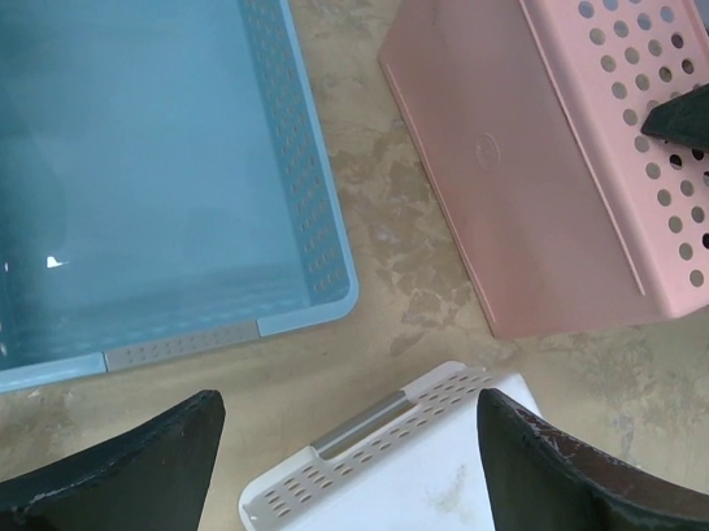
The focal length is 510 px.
remaining end effector advance to the blue basket at column 149, row 214:
8.2 inches
sideways move to the blue basket at column 149, row 214:
5.8 inches to the left
the pink basket at column 591, row 223 side-to-side offset from the gripper axis:
5.0 inches to the right
fingertip-to-container at column 372, row 526 lateral offset:
0.2 inches to the right
